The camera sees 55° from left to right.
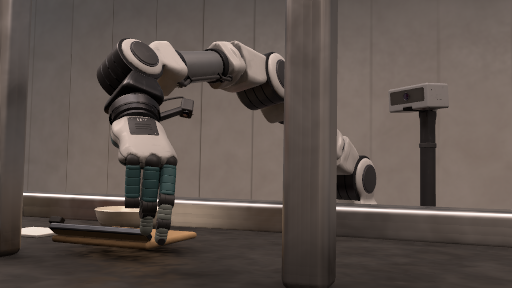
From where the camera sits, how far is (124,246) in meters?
0.65

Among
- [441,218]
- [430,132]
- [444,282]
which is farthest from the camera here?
[430,132]

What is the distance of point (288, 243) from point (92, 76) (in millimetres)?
5774

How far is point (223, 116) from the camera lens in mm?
5171

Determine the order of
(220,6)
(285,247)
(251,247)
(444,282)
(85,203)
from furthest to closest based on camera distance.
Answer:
(220,6)
(85,203)
(251,247)
(444,282)
(285,247)

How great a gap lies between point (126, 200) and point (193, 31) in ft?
16.50

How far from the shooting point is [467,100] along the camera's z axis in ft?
14.16

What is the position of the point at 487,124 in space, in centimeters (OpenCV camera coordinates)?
(201.0, -16.9, 424.5)

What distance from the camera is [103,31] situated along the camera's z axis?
581.6 centimetres

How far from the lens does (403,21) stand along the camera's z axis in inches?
179.46

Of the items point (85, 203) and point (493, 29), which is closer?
point (85, 203)

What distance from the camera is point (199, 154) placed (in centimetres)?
524.6

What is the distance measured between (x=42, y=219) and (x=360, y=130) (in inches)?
149.78

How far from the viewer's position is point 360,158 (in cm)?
125.2

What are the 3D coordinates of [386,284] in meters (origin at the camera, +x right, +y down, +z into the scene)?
(0.141, 0.152, 0.529)

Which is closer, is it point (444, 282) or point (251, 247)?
point (444, 282)

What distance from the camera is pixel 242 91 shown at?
0.98m

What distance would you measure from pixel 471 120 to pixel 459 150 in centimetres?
28.2

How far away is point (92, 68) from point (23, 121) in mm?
5490

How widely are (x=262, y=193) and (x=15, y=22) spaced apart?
4.37 meters

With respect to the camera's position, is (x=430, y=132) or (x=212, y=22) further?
(x=212, y=22)

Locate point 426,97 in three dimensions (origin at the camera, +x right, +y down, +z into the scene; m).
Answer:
(0.472, -0.129, 1.354)

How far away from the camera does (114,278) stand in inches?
21.03
